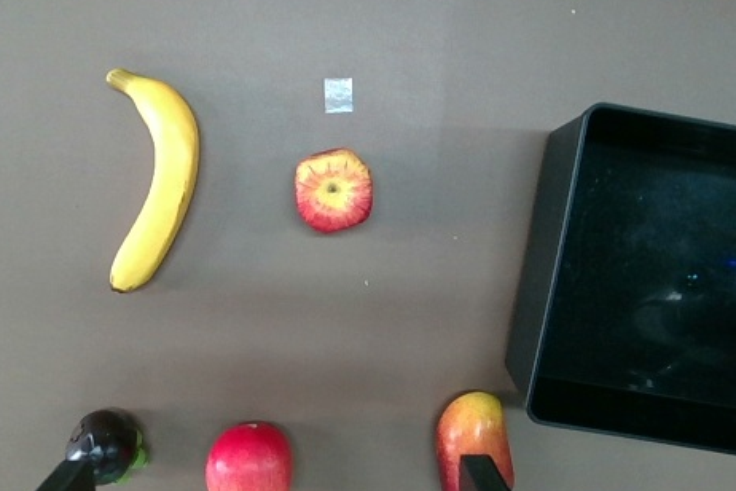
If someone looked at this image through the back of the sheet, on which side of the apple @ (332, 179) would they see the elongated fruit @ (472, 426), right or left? left
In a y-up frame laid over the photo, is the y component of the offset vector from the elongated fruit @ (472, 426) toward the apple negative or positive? positive
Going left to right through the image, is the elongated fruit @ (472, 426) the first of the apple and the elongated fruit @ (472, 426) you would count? no
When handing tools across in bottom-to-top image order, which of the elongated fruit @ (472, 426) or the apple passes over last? the apple
